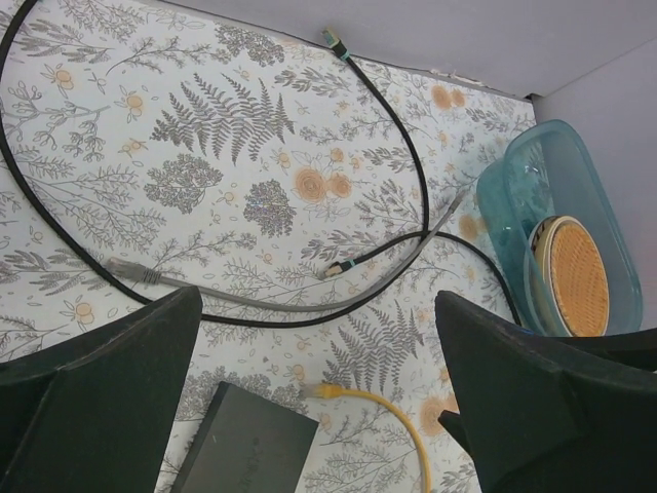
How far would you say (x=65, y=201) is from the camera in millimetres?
329

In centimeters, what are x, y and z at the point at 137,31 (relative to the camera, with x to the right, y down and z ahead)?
(-17.8, -21.2, 38.6)

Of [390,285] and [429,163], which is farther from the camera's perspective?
[429,163]

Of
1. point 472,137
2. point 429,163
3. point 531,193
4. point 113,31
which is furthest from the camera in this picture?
point 531,193

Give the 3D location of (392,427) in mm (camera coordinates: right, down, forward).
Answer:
(82, 201, 454)

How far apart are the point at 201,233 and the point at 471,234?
0.390 metres

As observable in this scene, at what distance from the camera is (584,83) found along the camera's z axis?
714 millimetres

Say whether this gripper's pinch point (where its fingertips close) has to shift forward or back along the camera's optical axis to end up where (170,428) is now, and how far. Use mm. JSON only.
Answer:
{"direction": "back", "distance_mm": 26}

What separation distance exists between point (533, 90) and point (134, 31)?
685mm

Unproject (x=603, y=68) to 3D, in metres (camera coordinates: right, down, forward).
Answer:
(0.488, -0.314, 0.687)

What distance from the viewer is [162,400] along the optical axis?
11.7 cm

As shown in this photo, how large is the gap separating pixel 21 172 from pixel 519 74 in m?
0.724

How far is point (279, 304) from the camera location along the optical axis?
0.407 metres

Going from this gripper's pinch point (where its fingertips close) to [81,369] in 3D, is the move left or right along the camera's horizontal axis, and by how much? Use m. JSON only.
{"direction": "left", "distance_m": 0.045}

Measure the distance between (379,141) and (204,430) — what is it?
389mm

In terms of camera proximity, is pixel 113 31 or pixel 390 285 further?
pixel 390 285

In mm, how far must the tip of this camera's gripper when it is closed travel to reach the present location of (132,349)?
68

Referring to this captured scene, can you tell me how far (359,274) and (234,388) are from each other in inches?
7.62

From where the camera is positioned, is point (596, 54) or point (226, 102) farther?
point (596, 54)

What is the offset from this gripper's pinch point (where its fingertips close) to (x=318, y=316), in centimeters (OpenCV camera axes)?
(0.0, 5.3, 28.2)

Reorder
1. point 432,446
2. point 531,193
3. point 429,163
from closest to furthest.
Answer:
point 432,446 → point 429,163 → point 531,193

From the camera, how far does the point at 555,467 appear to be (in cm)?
7.4

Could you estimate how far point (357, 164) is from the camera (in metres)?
0.498

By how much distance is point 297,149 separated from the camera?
1.495 feet

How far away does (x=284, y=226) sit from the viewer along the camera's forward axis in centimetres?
43.0

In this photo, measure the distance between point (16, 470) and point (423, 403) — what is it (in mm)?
478

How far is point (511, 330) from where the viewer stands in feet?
0.332
